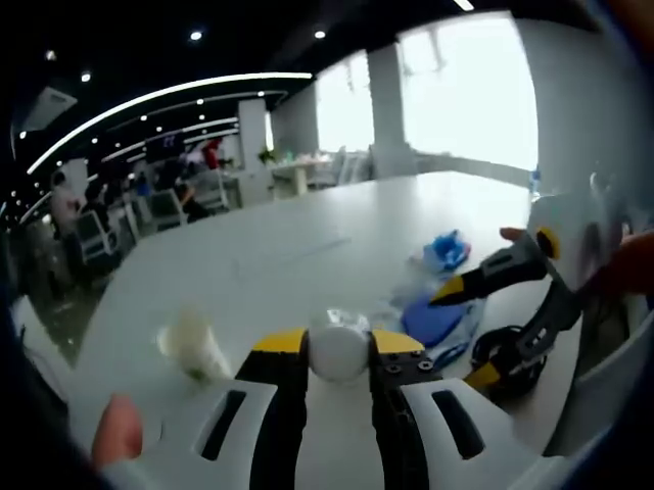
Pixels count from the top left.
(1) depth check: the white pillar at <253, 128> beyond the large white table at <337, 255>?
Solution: yes
